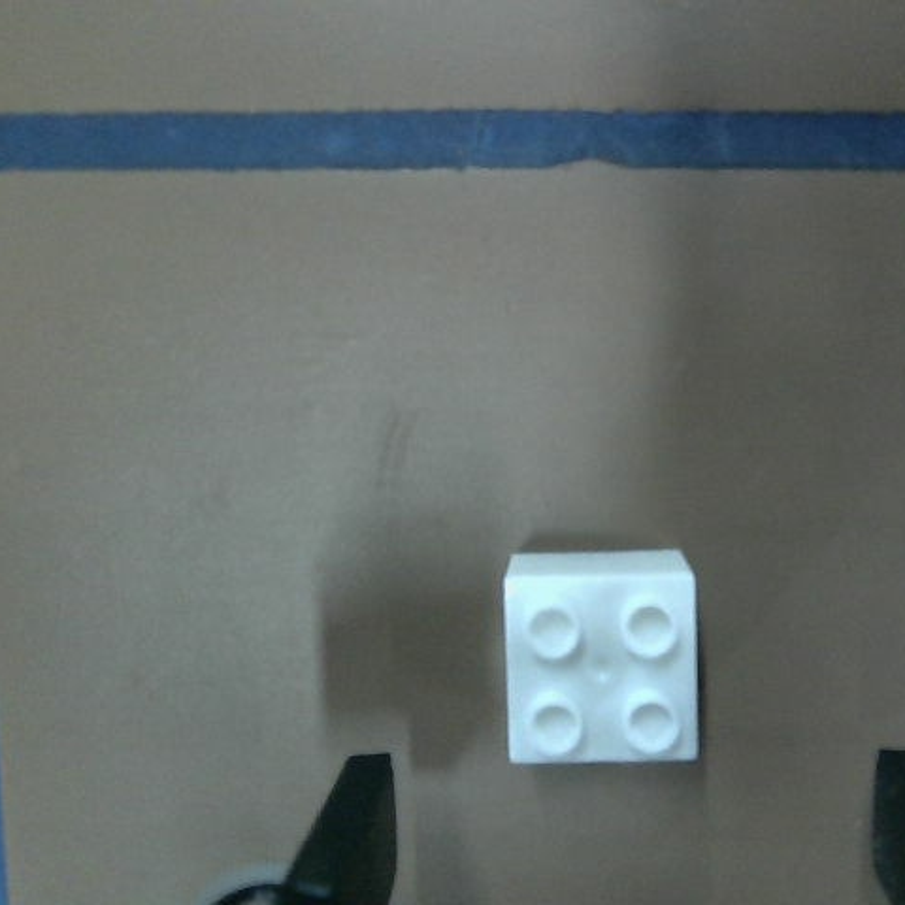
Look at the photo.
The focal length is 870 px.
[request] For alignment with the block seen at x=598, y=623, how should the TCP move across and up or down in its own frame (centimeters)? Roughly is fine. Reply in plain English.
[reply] You'd go 1cm to the left and 3cm up.
